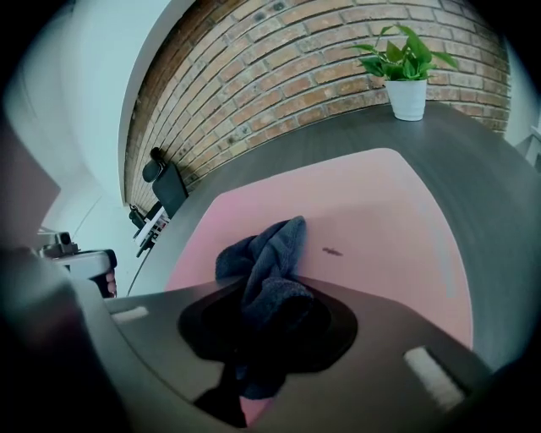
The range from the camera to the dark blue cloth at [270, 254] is 10.7cm.
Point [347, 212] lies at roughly 13.7cm from the camera.
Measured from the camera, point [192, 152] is 66.6cm away.
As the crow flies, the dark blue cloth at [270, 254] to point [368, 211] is 11.6cm.
